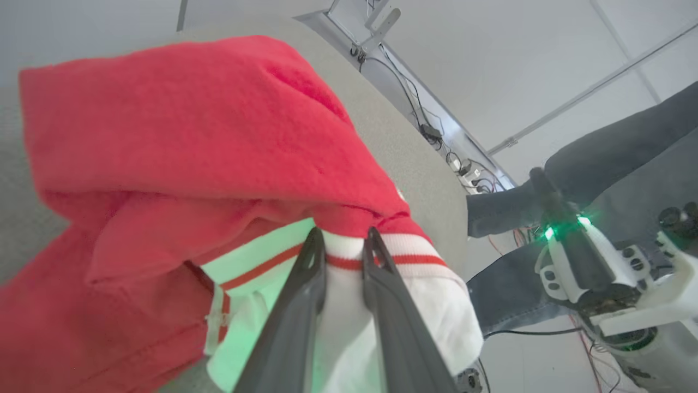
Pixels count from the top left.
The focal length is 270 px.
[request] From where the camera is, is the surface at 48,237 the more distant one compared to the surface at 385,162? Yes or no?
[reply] no
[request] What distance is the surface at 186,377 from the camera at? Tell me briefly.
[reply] It's about 15.5 centimetres away.
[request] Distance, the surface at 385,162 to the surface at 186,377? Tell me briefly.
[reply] My estimate is 30.4 centimetres.
